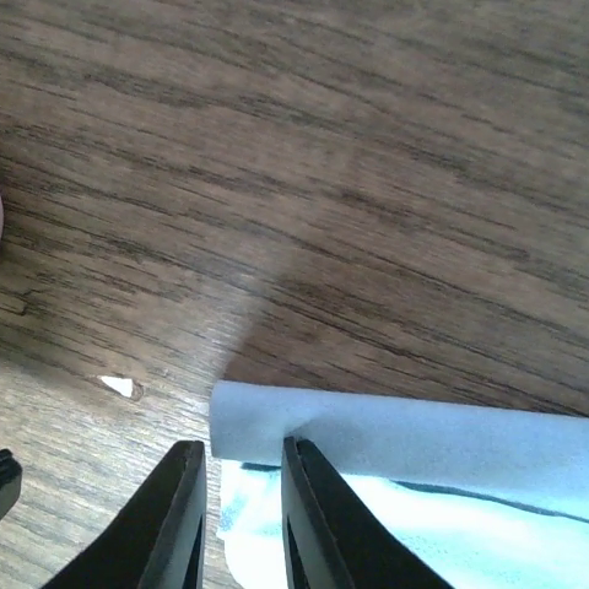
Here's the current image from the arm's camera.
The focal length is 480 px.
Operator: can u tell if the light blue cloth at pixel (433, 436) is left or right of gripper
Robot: right
